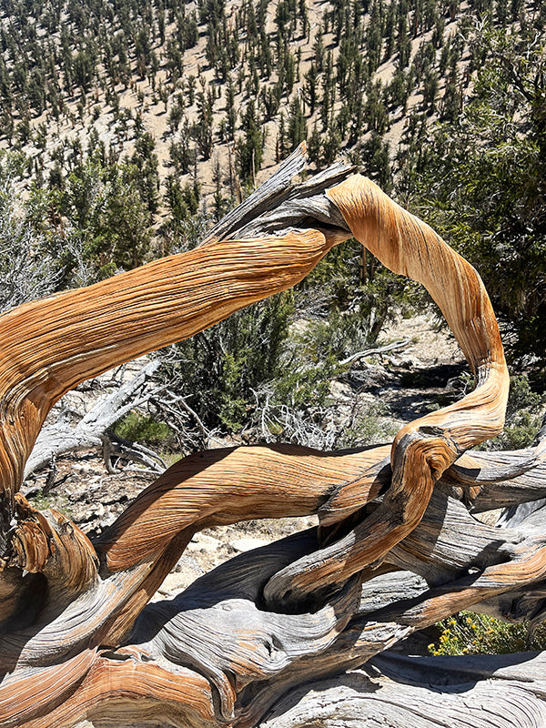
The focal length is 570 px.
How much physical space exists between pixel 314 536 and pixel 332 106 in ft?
127

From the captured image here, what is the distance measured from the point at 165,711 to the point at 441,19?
4940cm

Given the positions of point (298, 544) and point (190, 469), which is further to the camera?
point (298, 544)

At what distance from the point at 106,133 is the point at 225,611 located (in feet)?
140

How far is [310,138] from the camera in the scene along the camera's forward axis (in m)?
33.4

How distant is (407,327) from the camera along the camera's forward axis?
18.8m

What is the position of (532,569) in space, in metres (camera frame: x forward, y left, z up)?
(2.59, -1.17, -0.93)

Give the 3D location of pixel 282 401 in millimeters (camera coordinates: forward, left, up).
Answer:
(6535, -109, -430)

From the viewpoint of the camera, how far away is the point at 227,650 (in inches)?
84.4

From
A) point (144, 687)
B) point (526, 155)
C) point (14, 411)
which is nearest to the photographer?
point (14, 411)

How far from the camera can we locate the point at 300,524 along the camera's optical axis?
5.02 metres

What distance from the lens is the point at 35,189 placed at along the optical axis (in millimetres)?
11891

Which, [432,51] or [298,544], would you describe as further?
[432,51]

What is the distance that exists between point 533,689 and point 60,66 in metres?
58.5

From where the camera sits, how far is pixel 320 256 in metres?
2.23

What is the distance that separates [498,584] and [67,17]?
7709 cm

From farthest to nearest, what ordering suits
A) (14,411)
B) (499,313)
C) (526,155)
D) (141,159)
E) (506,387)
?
1. (141,159)
2. (499,313)
3. (526,155)
4. (506,387)
5. (14,411)

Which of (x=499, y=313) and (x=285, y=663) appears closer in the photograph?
(x=285, y=663)

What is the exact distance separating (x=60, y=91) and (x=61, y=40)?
909cm

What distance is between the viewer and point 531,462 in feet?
8.06

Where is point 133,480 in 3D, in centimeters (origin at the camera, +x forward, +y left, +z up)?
(509, 124, -103)

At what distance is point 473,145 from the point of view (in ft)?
37.1

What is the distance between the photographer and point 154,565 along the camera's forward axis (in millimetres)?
2137
